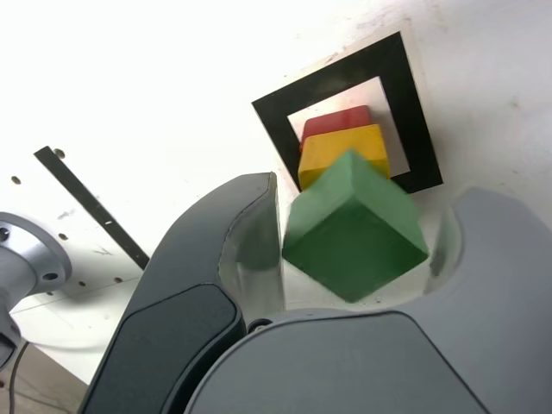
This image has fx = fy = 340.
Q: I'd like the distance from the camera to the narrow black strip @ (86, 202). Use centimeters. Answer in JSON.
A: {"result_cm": 30}
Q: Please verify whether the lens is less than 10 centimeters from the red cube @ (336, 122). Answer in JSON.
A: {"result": false}
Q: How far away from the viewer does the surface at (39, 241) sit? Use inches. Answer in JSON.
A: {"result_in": 13}
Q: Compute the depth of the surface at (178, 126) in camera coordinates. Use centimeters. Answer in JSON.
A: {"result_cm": 24}
